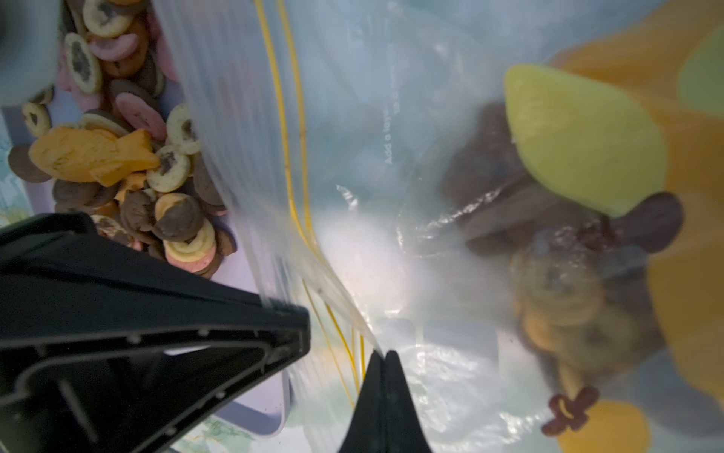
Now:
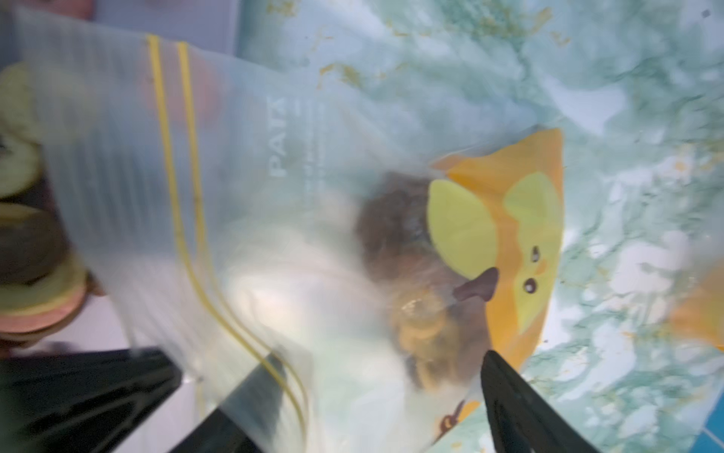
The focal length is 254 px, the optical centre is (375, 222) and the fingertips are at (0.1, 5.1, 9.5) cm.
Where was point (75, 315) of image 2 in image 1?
[215, 268]
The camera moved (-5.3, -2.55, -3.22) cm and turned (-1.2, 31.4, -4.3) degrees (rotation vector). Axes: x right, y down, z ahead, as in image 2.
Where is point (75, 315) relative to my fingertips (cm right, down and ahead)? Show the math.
Same point in image 1: (215, 268)
Lens distortion: small
Without the rotation = (215, 268) rotated by (1.2, -31.4, 4.3) degrees = (-142, 270)
Shift in x = -142 − 75 = -217 px
Pixels from centre = -142 − 375 = -517 px
Depth = (focal length × move right − pixels from centre × move ahead) ÷ shift = (254 × (-5.3) − (-517) × (-3.22)) ÷ (-217) = (-1346.2 − 1664.74) ÷ (-217) = -3010.94 ÷ (-217) = 13.9 cm
Right of the camera ≈ -16.6 cm
Down from the camera ≈ 4.8 cm
From the fingertips = (right, down, depth) − fingertips = (-16.6, 4.8, 13.9) − (0.1, 5.1, 9.5) = (-16.7, -0.3, 4.4) cm
Between the fingers? no
